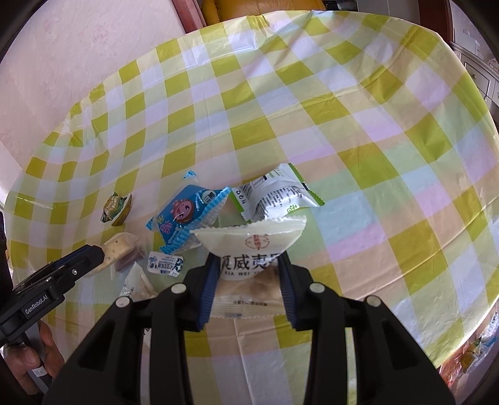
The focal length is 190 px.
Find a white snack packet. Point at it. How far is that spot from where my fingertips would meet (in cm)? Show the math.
Where the fingertips would meet: at (250, 258), depth ≈ 12.9 cm
White snack packet: at (278, 193), depth ≈ 15.4 cm
Forward = object depth − fingertip depth = 15.4 − 12.9 = 2.5 cm
Right of the fingertips ≈ 2.2 cm
Down from the fingertips ≈ -4.6 cm
Straight-line distance = √(forward² + right² + down²) = √(2.5² + 2.2² + (-4.6)²) = 5.7 cm
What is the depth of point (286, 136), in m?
0.231
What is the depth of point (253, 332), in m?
0.125
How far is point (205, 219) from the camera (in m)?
0.152
